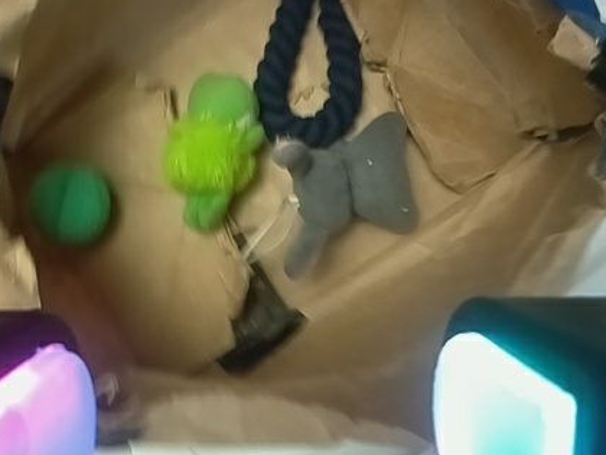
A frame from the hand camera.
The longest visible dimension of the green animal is 7.8 cm.
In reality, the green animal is 4.5 cm wide.
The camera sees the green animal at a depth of 22.8 cm.
